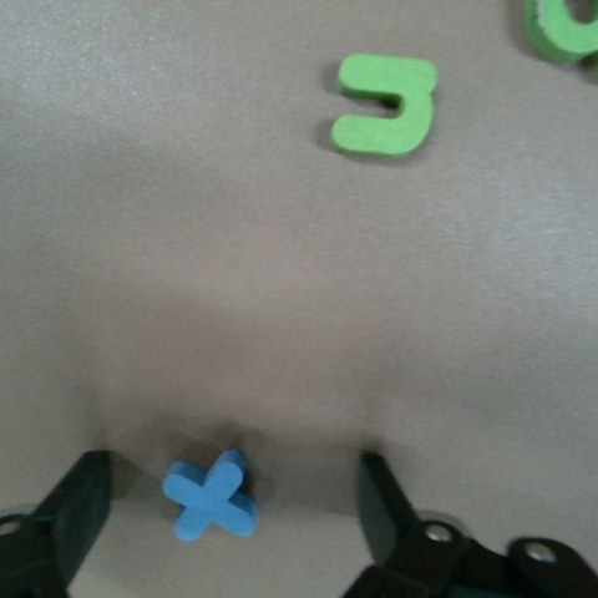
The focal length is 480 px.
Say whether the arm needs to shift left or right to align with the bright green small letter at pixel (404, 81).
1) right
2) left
1

